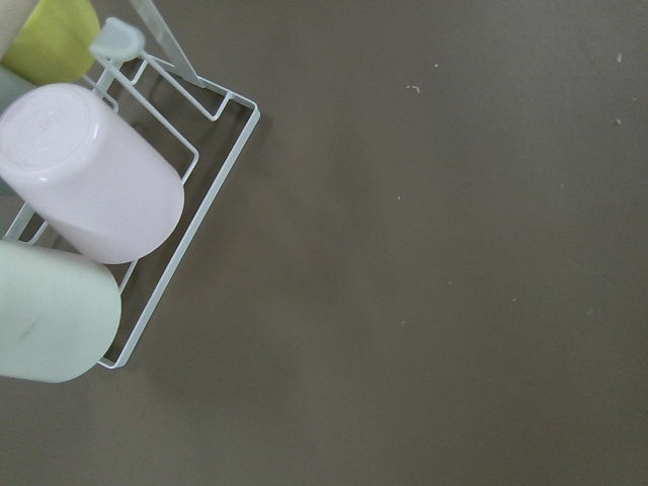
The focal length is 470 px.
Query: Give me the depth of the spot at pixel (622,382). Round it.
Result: Around 34 cm
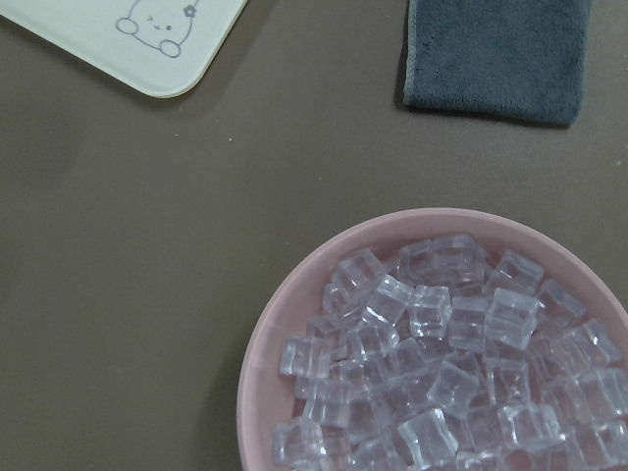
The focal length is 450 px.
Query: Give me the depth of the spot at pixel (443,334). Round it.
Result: Around 27 cm
